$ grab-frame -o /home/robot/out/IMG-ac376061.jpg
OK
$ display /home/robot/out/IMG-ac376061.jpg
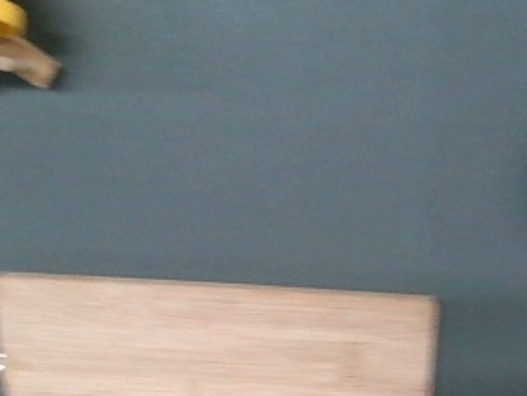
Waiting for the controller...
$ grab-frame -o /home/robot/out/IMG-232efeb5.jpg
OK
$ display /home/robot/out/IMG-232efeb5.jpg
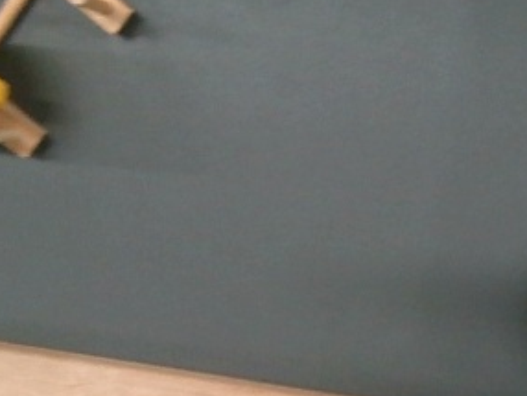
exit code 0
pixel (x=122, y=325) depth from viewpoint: 51 cm.
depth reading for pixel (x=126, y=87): 49 cm.
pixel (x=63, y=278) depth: 51 cm.
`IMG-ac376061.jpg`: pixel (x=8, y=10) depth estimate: 47 cm.
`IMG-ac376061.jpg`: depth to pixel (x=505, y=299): 51 cm.
